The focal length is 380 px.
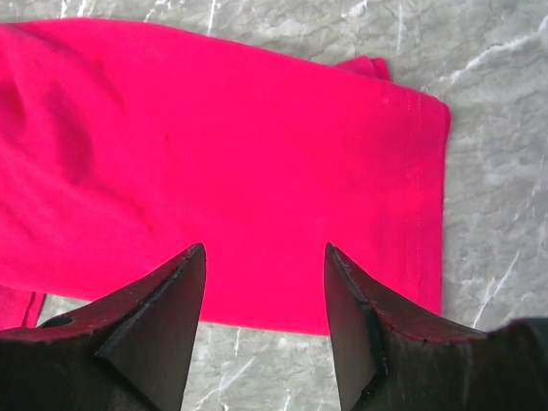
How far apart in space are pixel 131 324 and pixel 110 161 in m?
0.236

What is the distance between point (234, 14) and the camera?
0.821 ft

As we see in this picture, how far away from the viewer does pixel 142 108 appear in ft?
0.893

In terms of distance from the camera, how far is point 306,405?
0.288 meters

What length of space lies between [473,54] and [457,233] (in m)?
0.110

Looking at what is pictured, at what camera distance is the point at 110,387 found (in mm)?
68

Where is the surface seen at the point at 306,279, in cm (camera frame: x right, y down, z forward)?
(2.3, 5.2, 26.8)

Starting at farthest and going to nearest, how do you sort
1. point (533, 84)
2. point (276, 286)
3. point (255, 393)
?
point (255, 393) → point (276, 286) → point (533, 84)

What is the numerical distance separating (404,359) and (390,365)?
0.43 inches

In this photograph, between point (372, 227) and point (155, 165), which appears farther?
point (155, 165)

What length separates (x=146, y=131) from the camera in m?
0.274

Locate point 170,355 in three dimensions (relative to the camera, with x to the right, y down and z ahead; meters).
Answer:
(-0.028, 0.041, 0.103)

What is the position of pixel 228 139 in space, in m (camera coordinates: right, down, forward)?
(-0.031, -0.045, 0.262)

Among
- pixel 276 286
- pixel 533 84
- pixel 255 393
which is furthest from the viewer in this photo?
pixel 255 393

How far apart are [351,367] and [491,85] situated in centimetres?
20.7

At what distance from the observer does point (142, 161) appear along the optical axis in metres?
0.279

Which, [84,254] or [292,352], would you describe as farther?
[84,254]

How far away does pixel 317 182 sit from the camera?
0.254 m

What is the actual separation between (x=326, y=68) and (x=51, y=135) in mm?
202

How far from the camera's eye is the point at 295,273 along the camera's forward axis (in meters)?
0.268

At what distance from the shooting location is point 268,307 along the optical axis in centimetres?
27.8

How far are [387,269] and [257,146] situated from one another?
0.120 meters

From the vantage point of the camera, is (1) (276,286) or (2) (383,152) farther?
(1) (276,286)
